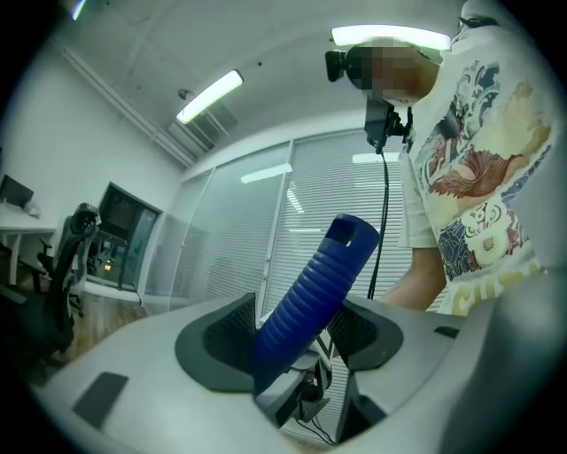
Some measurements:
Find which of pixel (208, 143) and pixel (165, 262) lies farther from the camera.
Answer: Pixel (208, 143).
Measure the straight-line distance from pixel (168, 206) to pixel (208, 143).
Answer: About 1.68 metres.
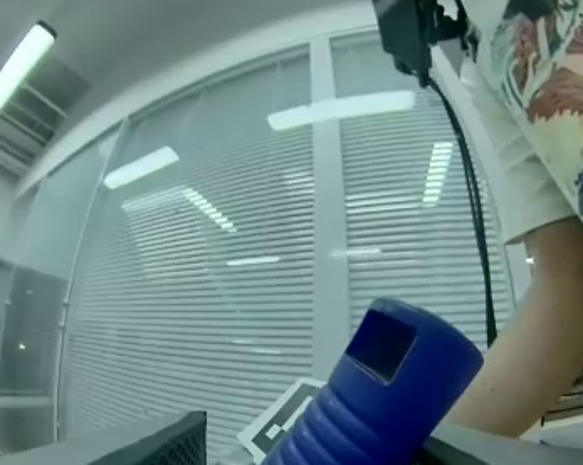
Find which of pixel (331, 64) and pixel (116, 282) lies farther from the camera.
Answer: Pixel (331, 64).
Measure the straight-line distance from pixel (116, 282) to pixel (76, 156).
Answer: About 1.67 metres.
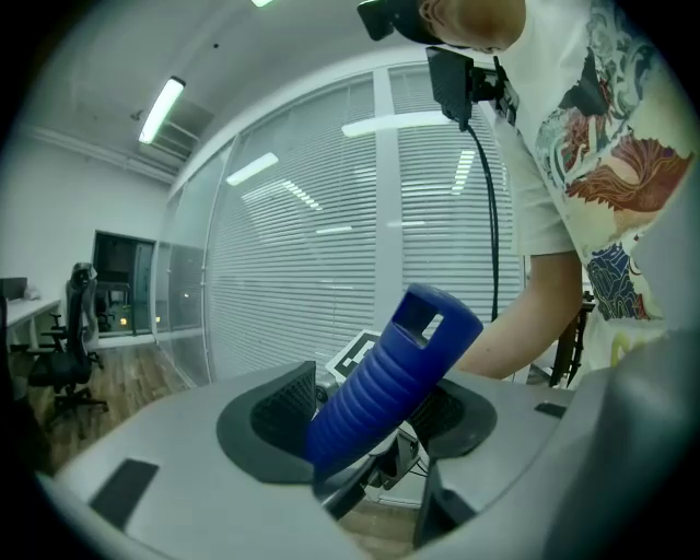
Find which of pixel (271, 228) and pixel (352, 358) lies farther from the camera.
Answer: Pixel (271, 228).
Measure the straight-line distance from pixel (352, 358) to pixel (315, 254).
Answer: About 0.60 metres.
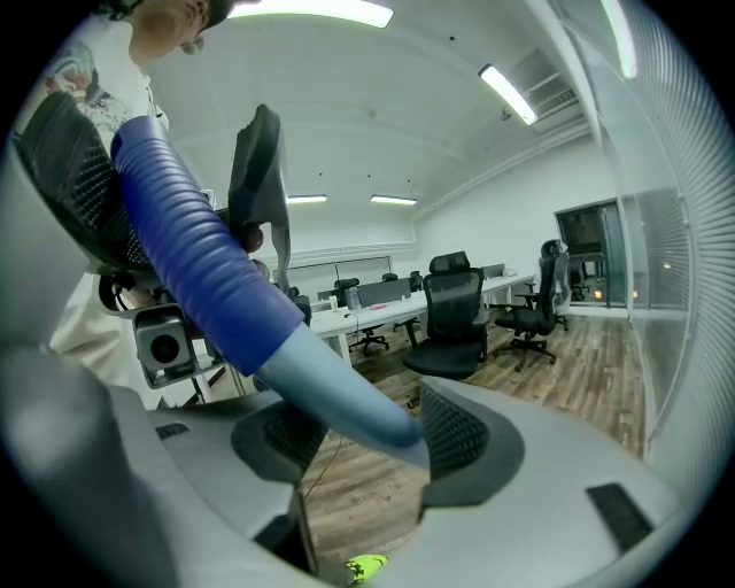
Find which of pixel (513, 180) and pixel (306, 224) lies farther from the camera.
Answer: Pixel (306, 224).
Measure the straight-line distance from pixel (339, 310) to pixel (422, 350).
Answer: About 1.18 metres.
